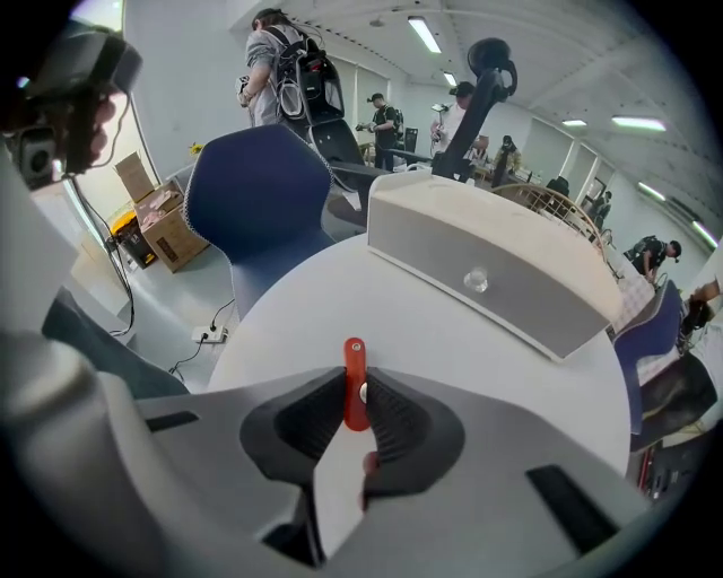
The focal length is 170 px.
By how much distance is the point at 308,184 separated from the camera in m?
0.49

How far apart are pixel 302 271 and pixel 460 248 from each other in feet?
0.51

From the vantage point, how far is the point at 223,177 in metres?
0.36

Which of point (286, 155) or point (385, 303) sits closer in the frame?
point (385, 303)

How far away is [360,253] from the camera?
0.645 feet

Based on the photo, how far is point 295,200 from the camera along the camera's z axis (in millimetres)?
506

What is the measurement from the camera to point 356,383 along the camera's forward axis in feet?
0.32

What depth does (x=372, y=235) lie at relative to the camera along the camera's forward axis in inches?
7.04

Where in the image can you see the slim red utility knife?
[356,365]

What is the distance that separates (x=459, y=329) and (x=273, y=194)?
57.3cm

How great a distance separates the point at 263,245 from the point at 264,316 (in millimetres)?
505

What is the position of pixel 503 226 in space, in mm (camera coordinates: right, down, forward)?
(117, -48, 111)

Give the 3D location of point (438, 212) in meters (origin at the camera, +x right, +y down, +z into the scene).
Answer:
(0.062, -0.057, 0.120)

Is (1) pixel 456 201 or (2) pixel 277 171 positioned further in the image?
(2) pixel 277 171

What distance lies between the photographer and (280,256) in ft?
1.80

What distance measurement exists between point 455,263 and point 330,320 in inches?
4.50

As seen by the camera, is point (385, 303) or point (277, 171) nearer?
point (385, 303)

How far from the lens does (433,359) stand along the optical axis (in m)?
0.12
